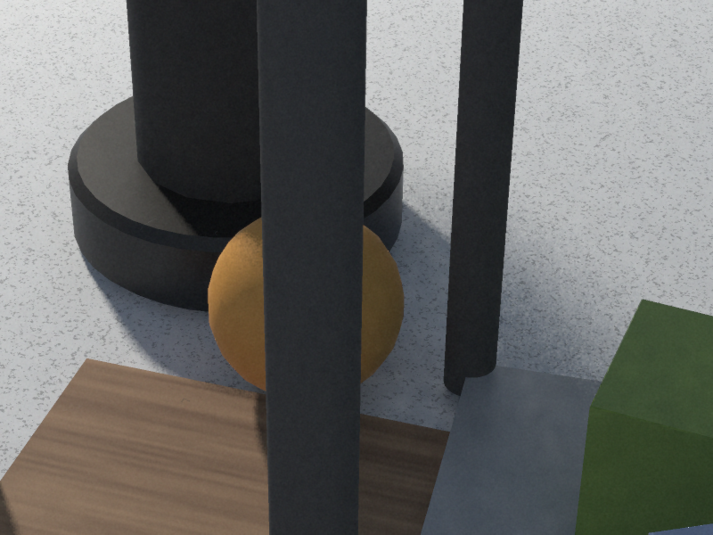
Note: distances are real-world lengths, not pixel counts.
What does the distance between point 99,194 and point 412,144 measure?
0.164 metres

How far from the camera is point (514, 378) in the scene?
0.607 meters

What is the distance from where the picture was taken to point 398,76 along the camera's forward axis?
0.815 m

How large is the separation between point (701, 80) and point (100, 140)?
0.299 m

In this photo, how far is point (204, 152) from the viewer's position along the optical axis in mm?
646

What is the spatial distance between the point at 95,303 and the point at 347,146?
1.246 ft

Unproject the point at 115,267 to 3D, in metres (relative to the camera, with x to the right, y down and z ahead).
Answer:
(-0.094, 0.000, 0.660)

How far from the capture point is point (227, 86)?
627 mm

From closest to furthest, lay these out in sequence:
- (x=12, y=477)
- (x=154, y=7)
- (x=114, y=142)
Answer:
(x=12, y=477) < (x=154, y=7) < (x=114, y=142)

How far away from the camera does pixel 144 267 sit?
2.131 feet

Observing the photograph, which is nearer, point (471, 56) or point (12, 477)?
point (471, 56)

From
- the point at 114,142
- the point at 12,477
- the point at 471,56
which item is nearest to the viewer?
the point at 471,56

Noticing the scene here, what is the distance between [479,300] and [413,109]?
22.0 cm

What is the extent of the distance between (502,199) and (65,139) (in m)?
0.268

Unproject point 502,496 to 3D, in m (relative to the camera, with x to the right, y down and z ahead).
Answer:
(0.048, 0.075, 0.556)

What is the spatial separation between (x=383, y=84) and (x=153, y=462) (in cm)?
28.7

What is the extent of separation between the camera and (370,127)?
0.706 meters

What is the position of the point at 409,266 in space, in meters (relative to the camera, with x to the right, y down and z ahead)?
(0.021, -0.001, 0.684)

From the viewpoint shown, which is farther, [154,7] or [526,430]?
[154,7]

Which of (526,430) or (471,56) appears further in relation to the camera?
(526,430)

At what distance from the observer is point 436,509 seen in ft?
1.805

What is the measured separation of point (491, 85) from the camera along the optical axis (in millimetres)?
539

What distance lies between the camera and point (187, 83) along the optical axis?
0.630 m
